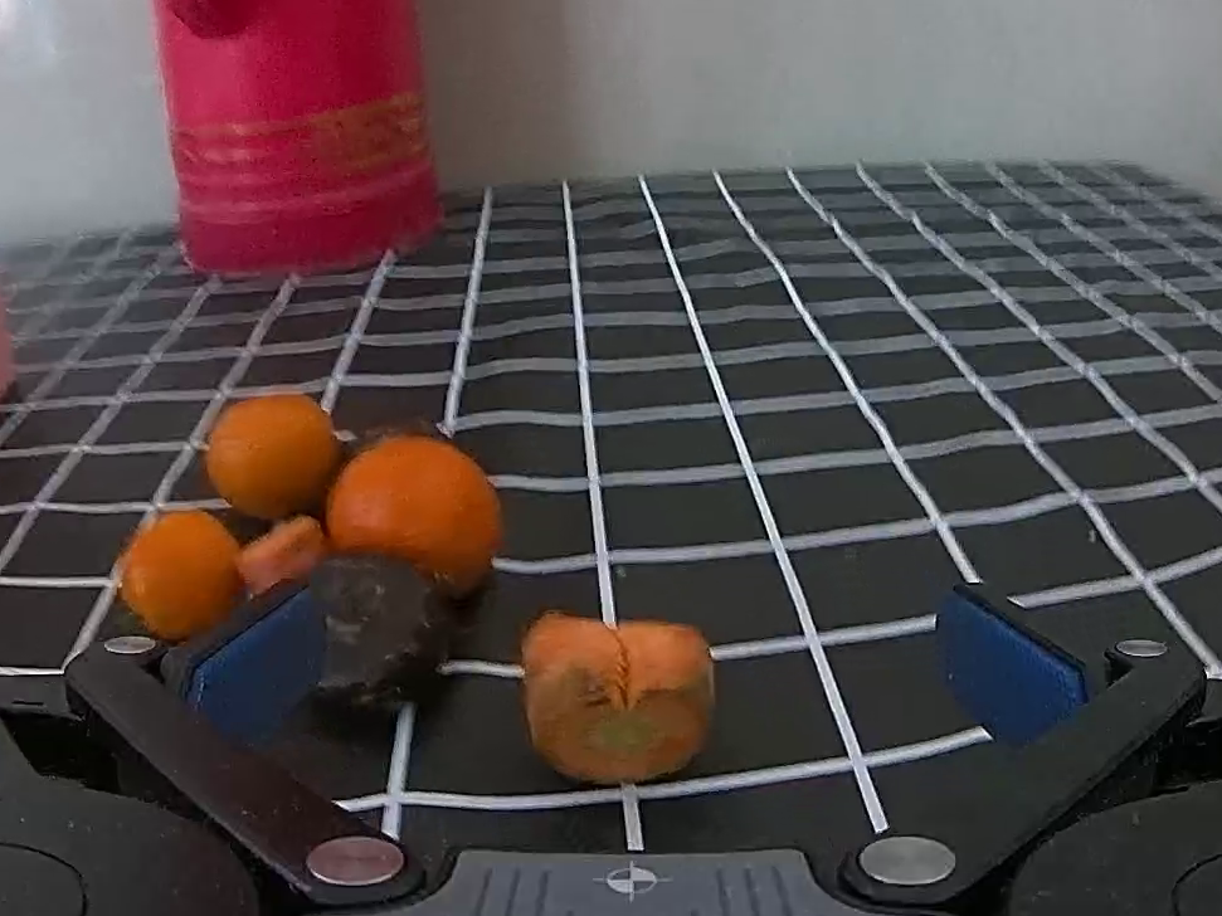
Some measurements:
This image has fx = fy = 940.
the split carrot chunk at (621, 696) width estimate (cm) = 3
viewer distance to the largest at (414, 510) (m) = 0.20
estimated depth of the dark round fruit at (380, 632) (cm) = 18
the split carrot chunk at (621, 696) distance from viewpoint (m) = 0.16
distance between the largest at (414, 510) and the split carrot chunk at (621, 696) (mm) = 71
